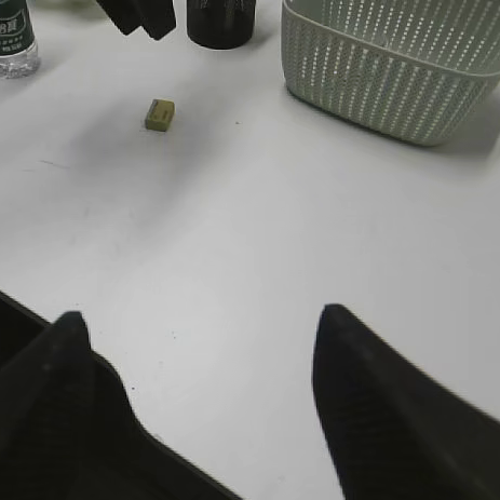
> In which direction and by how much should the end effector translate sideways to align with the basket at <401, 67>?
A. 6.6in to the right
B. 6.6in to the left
A. 6.6in to the right
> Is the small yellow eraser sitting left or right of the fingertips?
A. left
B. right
A. left
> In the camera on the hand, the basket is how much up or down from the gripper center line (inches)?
0.8in up
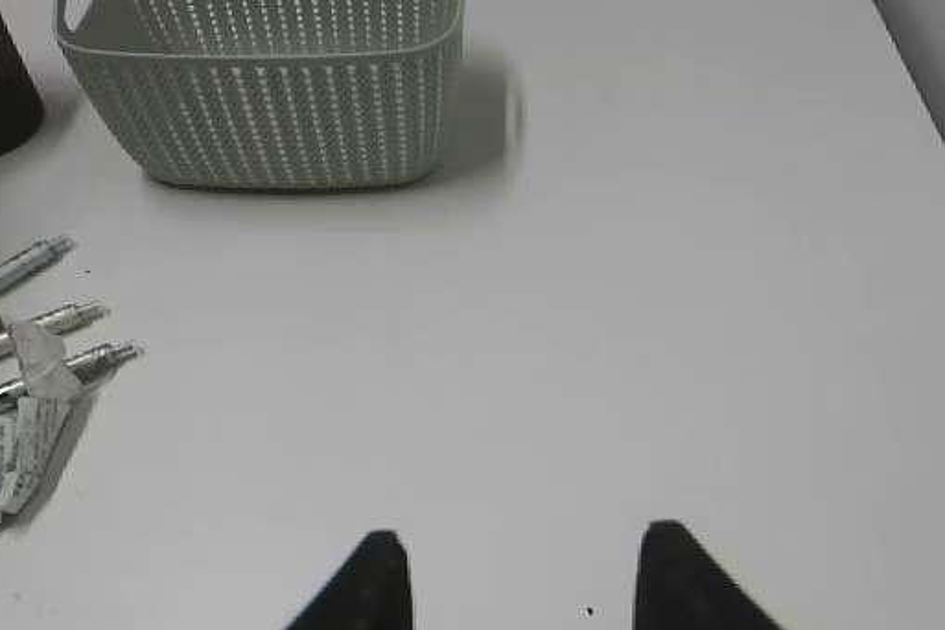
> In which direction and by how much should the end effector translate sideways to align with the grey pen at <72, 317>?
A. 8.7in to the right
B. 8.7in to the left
B. 8.7in to the left
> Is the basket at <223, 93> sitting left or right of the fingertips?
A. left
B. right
A. left
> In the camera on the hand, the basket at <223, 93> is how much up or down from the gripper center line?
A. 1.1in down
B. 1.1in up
B. 1.1in up
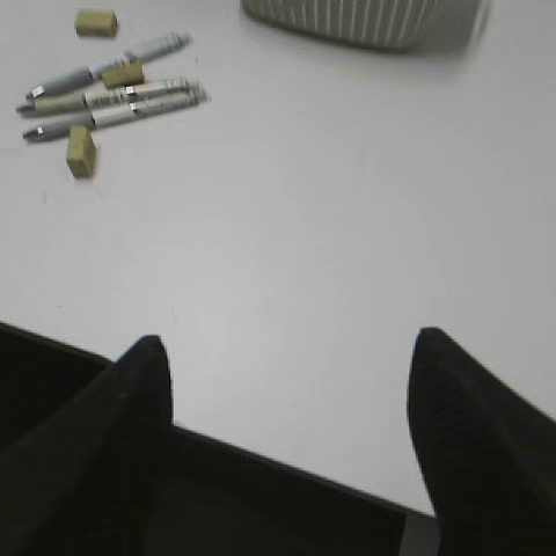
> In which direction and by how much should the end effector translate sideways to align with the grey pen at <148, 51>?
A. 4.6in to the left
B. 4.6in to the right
A. 4.6in to the left
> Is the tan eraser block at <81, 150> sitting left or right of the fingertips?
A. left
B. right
A. left
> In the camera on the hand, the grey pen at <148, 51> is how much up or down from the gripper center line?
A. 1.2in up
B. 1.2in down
A. 1.2in up
